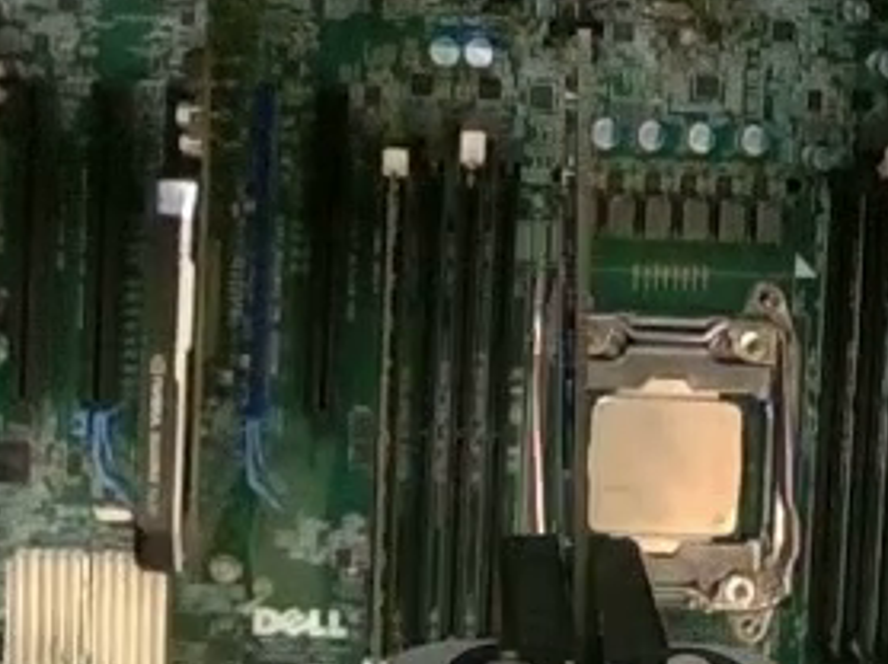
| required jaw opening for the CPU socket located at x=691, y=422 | 59 millimetres |
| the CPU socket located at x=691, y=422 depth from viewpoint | 348 millimetres |
